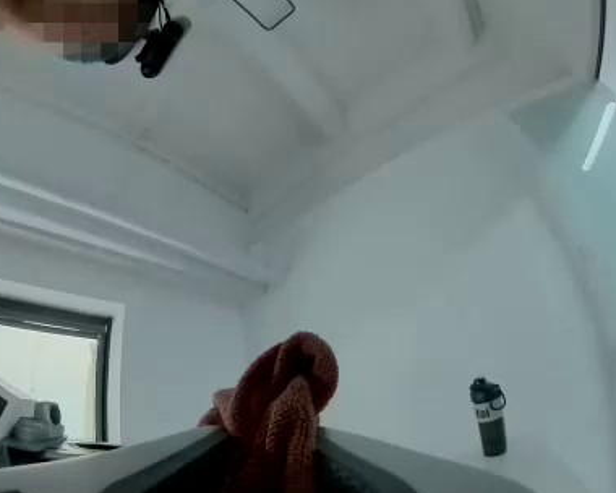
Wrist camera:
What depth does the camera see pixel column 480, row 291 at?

about 119.4 centimetres

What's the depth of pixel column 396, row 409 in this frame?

about 115.2 centimetres

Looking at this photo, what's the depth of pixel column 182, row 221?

about 199.3 centimetres

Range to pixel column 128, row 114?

about 180.1 centimetres

